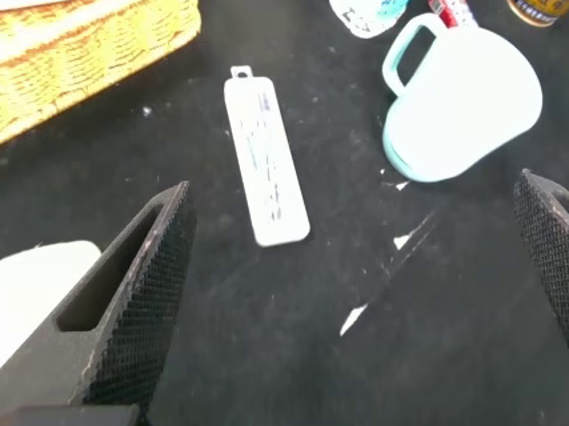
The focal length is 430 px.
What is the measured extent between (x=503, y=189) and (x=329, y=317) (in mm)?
191

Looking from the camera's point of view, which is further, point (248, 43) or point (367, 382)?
point (248, 43)

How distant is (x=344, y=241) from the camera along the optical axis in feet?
0.992

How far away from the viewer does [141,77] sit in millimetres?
313

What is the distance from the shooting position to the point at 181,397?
0.249m

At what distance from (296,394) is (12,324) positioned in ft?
0.511

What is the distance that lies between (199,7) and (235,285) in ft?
0.730

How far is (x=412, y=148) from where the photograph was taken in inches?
11.90

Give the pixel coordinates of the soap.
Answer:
(28, 296)

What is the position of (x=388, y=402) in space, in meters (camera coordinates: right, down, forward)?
(0.067, 0.121, 0.270)

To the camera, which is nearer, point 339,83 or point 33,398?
point 33,398

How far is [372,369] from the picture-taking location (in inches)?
10.84

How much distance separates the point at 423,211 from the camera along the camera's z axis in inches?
12.78

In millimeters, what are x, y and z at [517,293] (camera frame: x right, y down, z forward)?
(180, 62, 317)

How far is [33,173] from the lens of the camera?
275mm

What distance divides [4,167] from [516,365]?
0.363 meters

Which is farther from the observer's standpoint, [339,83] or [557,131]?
[557,131]

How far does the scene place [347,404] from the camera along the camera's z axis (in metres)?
0.265
